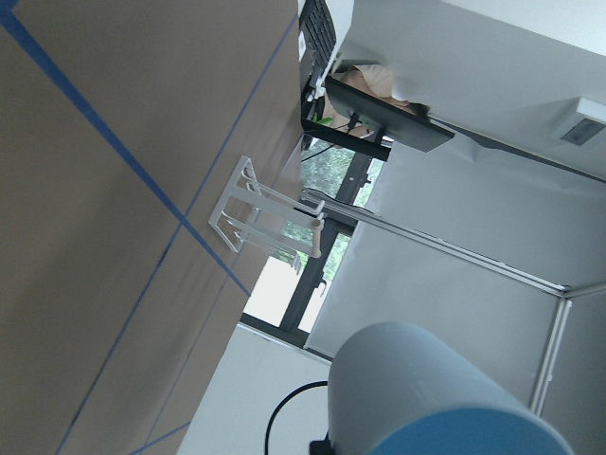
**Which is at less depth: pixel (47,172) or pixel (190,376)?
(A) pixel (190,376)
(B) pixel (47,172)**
B

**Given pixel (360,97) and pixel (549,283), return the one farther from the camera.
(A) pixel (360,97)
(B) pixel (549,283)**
B

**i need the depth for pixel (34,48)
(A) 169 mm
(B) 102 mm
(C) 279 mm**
C

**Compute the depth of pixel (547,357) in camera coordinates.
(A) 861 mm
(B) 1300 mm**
B

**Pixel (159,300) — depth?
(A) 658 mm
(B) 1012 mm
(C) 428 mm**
A

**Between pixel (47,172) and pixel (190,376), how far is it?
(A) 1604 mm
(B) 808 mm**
B

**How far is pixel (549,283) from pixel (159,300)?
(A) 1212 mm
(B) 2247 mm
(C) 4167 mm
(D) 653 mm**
A

